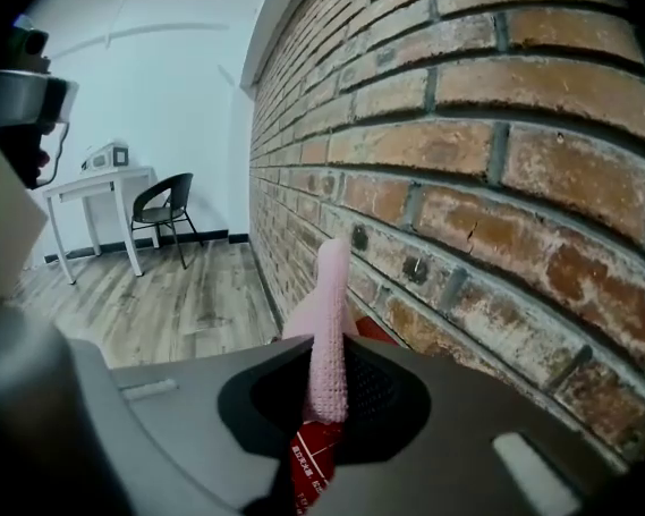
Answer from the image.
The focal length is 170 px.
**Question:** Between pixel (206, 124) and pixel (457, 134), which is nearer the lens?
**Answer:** pixel (457, 134)

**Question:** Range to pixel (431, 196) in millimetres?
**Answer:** 128 mm

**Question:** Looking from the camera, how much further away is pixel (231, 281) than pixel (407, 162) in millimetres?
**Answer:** 928 mm

